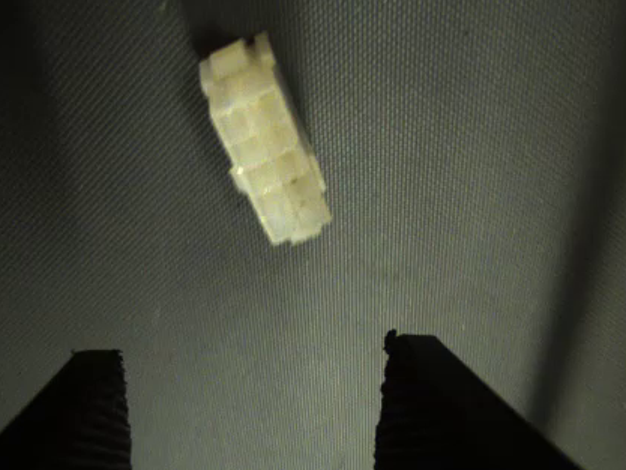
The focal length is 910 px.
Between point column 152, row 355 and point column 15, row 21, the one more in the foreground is point column 15, row 21.
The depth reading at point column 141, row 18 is 16 cm.
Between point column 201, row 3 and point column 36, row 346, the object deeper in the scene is point column 36, row 346.
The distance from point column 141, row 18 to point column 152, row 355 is 7 cm.
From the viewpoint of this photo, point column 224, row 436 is 21 cm away.
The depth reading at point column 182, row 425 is 20 cm.
